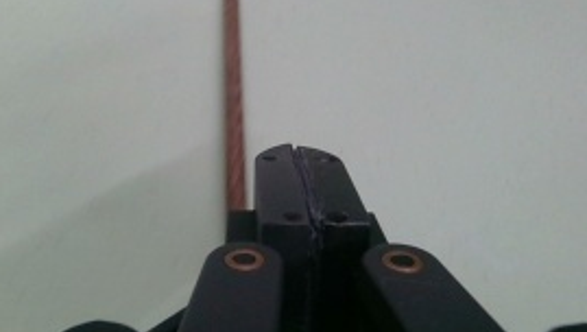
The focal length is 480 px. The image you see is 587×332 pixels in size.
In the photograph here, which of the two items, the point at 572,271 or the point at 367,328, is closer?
the point at 367,328

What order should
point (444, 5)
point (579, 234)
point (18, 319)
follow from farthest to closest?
point (444, 5), point (579, 234), point (18, 319)

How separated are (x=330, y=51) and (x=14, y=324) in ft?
0.425

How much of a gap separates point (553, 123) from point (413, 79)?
0.062 m

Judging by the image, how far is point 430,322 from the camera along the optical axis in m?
0.062

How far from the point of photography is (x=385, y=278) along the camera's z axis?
0.232ft

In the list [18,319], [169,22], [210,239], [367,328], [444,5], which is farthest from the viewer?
[444,5]

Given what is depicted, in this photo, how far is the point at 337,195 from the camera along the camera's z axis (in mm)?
89

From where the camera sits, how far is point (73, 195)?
119 millimetres

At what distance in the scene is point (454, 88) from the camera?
18.4 cm

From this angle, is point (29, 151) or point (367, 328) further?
point (29, 151)

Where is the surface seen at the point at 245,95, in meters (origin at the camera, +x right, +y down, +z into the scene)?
(-0.016, -0.023, 0.151)

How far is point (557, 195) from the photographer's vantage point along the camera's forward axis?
0.181 m

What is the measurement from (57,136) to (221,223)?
51 millimetres

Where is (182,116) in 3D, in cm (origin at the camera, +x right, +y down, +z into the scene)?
(-3.4, -1.5, 14.0)

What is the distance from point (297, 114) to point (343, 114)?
0.054ft

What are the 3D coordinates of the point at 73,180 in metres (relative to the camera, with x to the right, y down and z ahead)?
(-0.059, 0.004, 0.121)

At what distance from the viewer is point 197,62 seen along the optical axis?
0.150 m

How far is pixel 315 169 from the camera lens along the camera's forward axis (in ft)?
0.322

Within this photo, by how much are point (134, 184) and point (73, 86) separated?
35 millimetres

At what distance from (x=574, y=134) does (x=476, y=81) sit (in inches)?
1.79

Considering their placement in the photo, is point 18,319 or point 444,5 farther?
point 444,5

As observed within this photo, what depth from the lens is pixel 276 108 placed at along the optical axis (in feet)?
0.501
